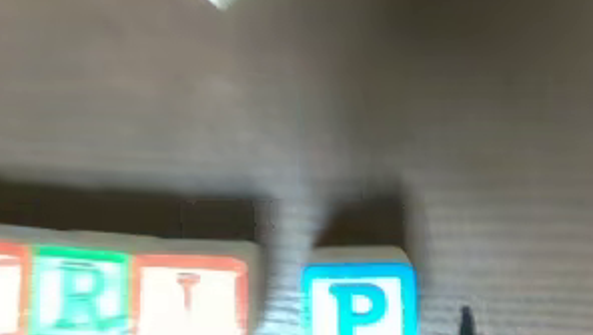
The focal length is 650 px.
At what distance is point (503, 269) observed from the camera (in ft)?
0.637

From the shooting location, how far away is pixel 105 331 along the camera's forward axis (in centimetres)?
17.5

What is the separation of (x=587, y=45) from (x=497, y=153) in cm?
4.1

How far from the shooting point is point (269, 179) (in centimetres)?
20.0

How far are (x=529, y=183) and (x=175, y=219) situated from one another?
0.108 m

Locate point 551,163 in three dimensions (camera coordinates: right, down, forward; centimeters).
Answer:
(7.5, -0.1, 19.2)

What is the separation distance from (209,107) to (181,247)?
0.144ft

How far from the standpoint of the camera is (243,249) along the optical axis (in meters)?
0.194

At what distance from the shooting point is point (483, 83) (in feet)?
0.635

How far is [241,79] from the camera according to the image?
20.0 centimetres

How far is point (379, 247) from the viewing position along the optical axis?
0.196 m

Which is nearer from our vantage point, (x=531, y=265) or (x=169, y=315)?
(x=169, y=315)

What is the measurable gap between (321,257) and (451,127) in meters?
0.055

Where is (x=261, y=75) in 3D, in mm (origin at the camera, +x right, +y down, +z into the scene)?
(-11, -28, 199)

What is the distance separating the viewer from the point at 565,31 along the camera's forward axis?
19.1 cm

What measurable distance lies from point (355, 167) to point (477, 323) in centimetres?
6.0

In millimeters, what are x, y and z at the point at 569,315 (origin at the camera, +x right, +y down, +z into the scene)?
(81, 44, 193)

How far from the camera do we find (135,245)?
188 mm

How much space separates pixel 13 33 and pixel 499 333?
0.583 feet

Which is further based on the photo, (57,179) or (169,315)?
(57,179)
